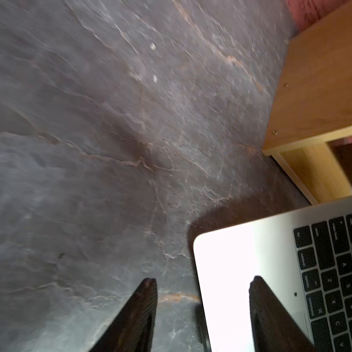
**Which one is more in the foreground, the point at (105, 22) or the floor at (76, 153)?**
The floor at (76, 153) is nearer the lens.

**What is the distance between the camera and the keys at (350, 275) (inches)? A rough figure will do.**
Close to 7 inches.

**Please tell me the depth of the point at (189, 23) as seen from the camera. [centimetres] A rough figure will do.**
21 centimetres from the camera.

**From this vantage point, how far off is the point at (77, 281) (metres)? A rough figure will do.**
The camera is 0.13 metres from the point at (77, 281).

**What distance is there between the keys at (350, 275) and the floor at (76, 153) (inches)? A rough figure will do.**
Estimated: 10 inches.

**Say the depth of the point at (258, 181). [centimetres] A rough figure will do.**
I'd say 25 centimetres.

